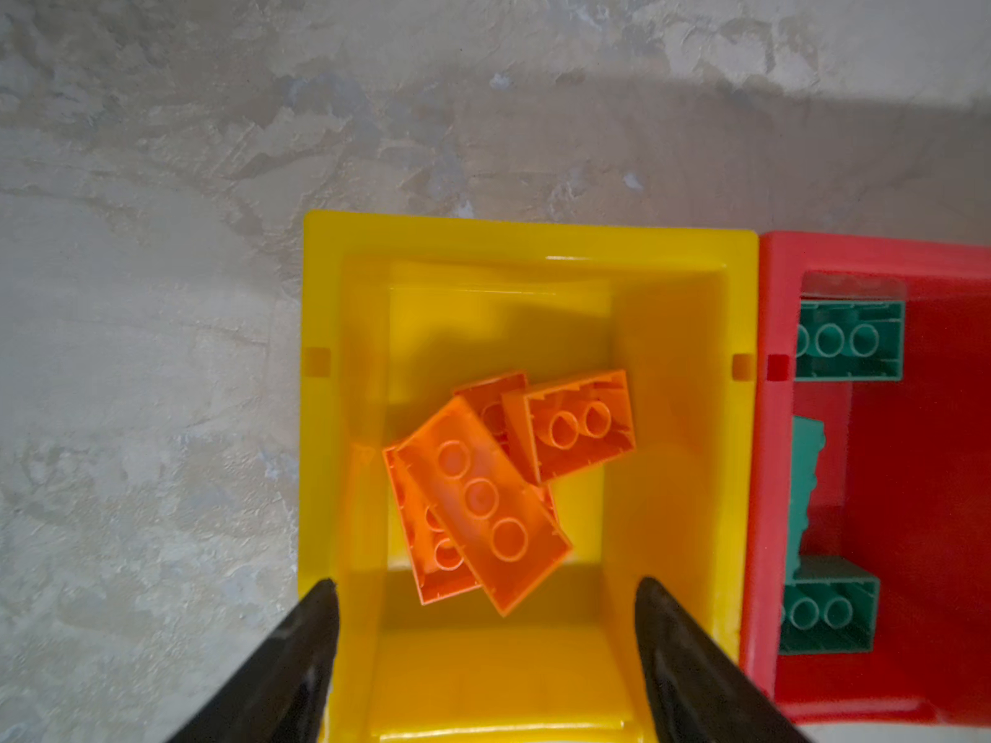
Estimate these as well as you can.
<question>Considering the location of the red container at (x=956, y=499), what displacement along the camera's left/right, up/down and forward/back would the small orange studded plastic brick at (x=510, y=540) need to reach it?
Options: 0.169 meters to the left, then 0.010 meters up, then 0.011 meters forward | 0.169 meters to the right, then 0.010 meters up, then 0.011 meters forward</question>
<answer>0.169 meters to the right, then 0.010 meters up, then 0.011 meters forward</answer>
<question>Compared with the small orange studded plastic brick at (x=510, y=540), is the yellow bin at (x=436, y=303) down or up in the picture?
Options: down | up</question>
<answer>up</answer>
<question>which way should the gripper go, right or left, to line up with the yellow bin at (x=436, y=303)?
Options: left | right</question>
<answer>left</answer>
